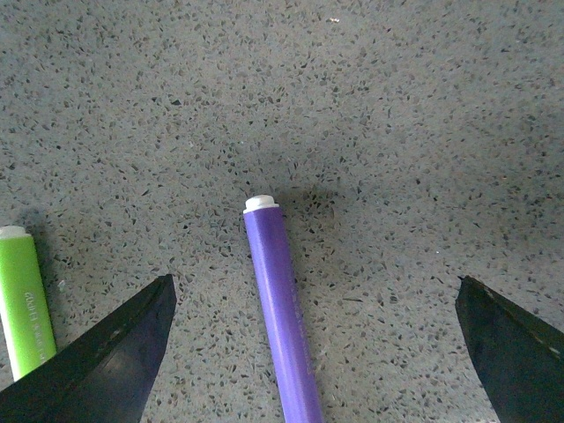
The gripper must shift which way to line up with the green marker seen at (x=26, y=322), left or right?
left
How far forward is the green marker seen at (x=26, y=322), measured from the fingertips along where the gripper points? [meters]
Still 0.024 m.
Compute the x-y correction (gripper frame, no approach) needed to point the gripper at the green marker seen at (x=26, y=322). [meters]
Shift 0.113 m left and 0.039 m down.
